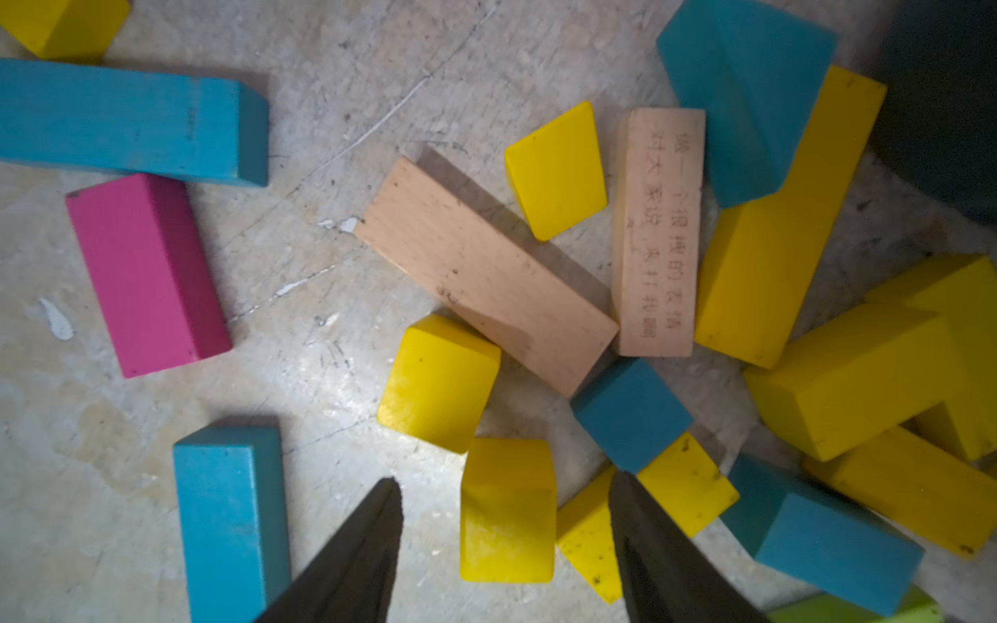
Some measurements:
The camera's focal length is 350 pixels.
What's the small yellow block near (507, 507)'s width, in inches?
About 1.2 inches
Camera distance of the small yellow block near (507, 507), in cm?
About 10.8 centimeters
